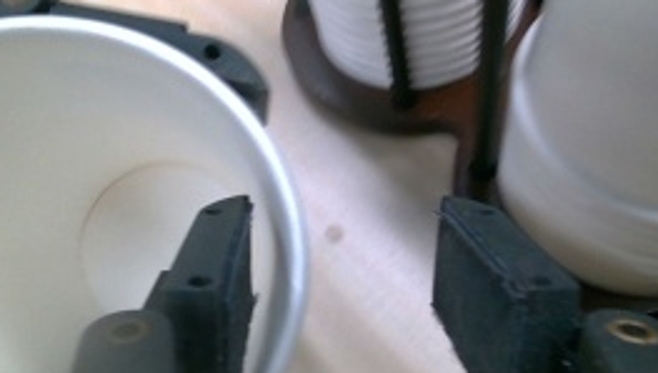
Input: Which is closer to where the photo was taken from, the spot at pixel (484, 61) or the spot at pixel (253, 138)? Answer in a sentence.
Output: Between the spot at pixel (484, 61) and the spot at pixel (253, 138), the one that comes first in depth is the spot at pixel (253, 138).
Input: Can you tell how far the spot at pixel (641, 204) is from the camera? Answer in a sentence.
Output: The depth of the spot at pixel (641, 204) is 11.5 cm.
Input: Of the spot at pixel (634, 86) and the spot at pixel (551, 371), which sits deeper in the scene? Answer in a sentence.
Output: When the spot at pixel (634, 86) and the spot at pixel (551, 371) are compared by camera distance, the farther is the spot at pixel (634, 86).
